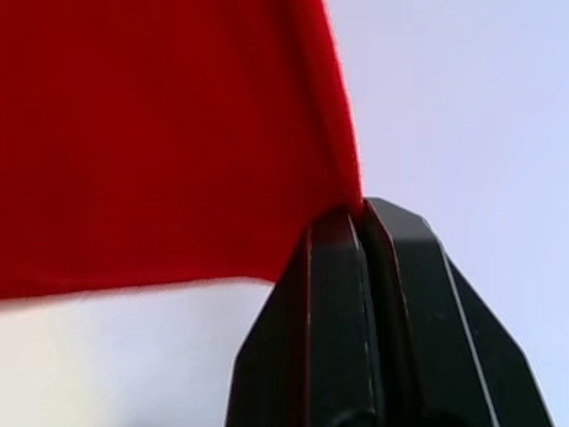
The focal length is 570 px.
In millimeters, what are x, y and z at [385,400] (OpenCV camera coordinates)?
(11, 20, 63)

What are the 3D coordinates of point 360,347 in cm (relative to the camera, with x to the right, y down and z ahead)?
(0.8, 1.4, 6.3)

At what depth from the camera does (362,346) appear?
0.208ft

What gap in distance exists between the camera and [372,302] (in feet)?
0.242

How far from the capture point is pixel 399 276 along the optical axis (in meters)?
0.071

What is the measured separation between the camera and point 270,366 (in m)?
0.068

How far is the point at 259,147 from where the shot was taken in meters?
0.098

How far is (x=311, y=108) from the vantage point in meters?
0.093

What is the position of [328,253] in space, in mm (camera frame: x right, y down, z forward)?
(6, 5, 79)

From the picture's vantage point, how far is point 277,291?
78 mm

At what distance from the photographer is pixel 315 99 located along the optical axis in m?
0.093

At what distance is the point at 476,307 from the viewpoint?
0.072m
